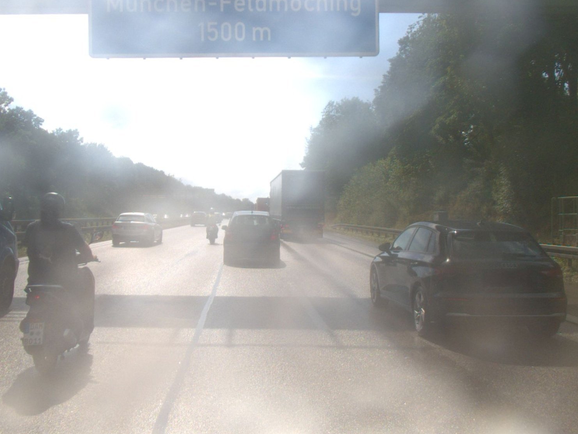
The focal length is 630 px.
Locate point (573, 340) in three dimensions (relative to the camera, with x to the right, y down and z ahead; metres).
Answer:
(3.43, 1.42, 7.75)

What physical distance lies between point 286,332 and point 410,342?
1.59 m

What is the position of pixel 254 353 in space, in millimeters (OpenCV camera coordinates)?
(-959, 3611, 17416)

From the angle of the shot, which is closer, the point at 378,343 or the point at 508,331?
the point at 378,343

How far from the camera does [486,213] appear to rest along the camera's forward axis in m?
31.7

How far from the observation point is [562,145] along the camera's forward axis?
91.4ft

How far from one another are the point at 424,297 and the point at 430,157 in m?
42.7

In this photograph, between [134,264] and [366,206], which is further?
[366,206]

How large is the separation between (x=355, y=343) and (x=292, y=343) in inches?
31.0

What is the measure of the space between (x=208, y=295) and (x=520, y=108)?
20369 mm

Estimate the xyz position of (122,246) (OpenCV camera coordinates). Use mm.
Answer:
(-7479, 1266, 27890)

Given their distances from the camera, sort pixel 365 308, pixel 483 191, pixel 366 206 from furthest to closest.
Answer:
pixel 366 206 > pixel 483 191 > pixel 365 308

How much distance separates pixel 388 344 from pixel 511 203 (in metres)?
21.6

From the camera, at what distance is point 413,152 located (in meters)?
49.6

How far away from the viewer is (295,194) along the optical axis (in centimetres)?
3683

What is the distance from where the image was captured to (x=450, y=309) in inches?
289

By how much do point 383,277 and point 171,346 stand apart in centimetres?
440

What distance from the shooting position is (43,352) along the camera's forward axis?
5.10 metres

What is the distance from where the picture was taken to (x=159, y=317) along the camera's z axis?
9188 mm

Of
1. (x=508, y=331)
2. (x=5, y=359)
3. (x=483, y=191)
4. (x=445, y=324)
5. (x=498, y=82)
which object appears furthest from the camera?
(x=483, y=191)

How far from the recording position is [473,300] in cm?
735

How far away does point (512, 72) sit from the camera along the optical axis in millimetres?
26153

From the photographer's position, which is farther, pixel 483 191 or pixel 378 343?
pixel 483 191
